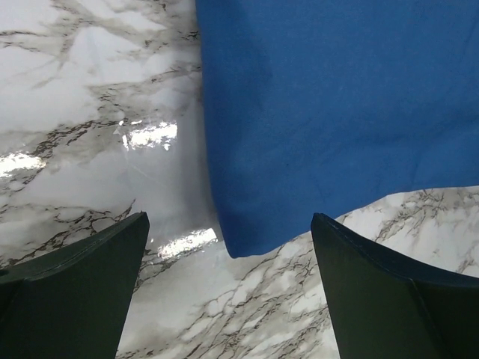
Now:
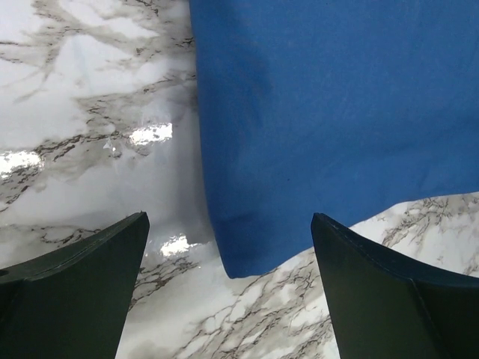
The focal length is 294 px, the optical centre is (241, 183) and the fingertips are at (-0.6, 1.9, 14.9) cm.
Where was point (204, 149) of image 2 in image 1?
[208, 137]
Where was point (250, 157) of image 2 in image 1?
[251, 142]
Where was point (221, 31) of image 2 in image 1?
[225, 24]
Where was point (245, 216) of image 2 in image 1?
[247, 199]
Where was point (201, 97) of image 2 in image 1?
[205, 88]
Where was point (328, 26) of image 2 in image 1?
[325, 19]
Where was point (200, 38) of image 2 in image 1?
[205, 31]
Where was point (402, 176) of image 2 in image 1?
[397, 167]
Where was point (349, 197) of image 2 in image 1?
[346, 184]
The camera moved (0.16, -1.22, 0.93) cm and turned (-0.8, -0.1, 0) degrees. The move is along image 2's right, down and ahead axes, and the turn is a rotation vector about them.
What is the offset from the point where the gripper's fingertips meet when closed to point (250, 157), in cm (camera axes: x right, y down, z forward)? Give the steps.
Match in image 1: (251, 142)
Lens distortion: small
Corrected for the turn = (251, 142) rotated by (0.8, 0.1, 0) degrees = (252, 138)
Shift in y = 138 − 157 = -19 px
Pixels from centre = 138 − 183 = -45 px
Depth = (focal length × move down − pixels from centre × move ahead) ÷ shift = (294 × (-1.22) − (-45) × 0.93) ÷ (-19) = (-358.68 − (-41.85)) ÷ (-19) = -316.83 ÷ (-19) = 16.7 cm
Right of the camera = (x − centre x) × depth ÷ focal length = (250 − 241) × 16.7 ÷ 294 = 0.5 cm
Down from the camera = (y − centre y) × depth ÷ focal length = (157 − 183) × 16.7 ÷ 294 = -1.5 cm
Offset = (right, down, depth) − fingertips = (0.5, -1.5, 16.7) − (-0.6, 1.9, 14.9) = (1.1, -3.4, 1.8) cm
Between the fingers? no
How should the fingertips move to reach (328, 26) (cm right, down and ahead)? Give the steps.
Match in image 1: (325, 19)
Lens distortion: small, but the point shifts too little to triangulate reliably
Depth ≈ 16.6 cm
Right of the camera ≈ 5.0 cm
Down from the camera ≈ -9.0 cm
Offset = (right, down, depth) − fingertips = (5.0, -9.0, 16.6) − (-0.6, 1.9, 14.9) = (5.6, -10.9, 1.7) cm
Between the fingers? no
